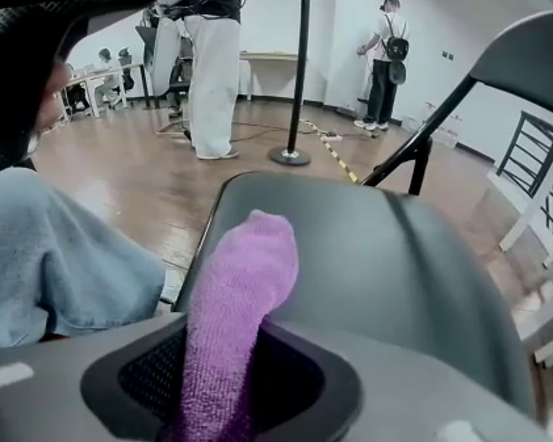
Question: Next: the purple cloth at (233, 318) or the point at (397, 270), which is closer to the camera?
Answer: It looks like the purple cloth at (233, 318) is nearer.

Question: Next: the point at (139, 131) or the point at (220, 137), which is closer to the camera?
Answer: It looks like the point at (220, 137) is nearer.

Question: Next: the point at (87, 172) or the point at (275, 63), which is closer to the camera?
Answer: It looks like the point at (87, 172) is nearer.

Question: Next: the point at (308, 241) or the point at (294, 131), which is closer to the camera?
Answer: It looks like the point at (308, 241) is nearer.

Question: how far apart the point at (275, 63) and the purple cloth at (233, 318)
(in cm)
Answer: Best guess: 362.7 cm.

